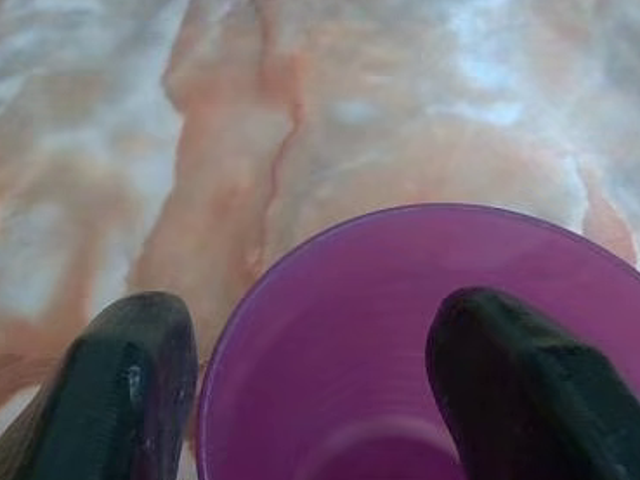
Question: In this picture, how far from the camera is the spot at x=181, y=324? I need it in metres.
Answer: 0.094 metres.

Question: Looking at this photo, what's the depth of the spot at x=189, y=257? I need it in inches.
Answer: 8.1 inches.

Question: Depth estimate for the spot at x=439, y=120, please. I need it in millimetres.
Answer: 237 millimetres.

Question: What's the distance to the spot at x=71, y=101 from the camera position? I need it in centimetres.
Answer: 24.4 centimetres.

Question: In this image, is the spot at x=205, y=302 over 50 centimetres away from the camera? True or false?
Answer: False.

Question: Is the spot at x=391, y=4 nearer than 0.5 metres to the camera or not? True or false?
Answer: True.

